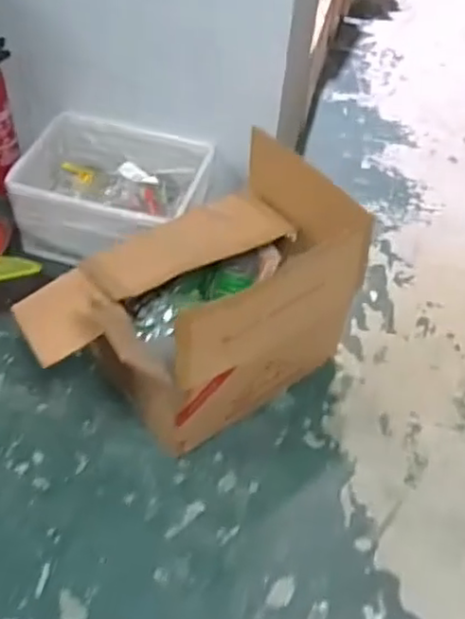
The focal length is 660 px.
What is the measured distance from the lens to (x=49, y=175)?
1809 mm

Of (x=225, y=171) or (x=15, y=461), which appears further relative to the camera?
(x=225, y=171)

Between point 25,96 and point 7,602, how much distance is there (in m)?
1.33

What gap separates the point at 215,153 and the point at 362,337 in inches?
24.06

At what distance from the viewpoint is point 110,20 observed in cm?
157.1

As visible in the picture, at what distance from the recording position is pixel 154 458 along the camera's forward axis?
1.47m

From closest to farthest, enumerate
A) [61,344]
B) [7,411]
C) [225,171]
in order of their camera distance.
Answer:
[61,344]
[7,411]
[225,171]

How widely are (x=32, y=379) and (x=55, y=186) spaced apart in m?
0.59

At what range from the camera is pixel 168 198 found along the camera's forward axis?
1.90 metres

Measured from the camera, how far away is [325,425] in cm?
156.7

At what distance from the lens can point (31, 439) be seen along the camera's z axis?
1467 millimetres

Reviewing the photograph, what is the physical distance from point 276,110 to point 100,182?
1.860ft

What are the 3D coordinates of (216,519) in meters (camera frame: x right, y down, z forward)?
(-0.036, 0.425, 1.403)

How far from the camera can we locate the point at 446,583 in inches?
53.61

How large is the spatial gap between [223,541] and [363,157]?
4.318ft

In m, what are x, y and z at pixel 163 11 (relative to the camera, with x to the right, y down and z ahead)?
(-0.167, -0.721, 1.540)

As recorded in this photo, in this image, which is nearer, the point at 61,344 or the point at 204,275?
the point at 61,344

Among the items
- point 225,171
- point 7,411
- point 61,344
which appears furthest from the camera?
point 225,171

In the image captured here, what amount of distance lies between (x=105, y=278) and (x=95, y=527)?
508 millimetres

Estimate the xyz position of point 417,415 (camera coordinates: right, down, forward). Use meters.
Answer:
(0.427, 0.243, 1.601)

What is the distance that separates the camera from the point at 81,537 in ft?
4.41

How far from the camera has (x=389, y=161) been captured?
7.097 feet
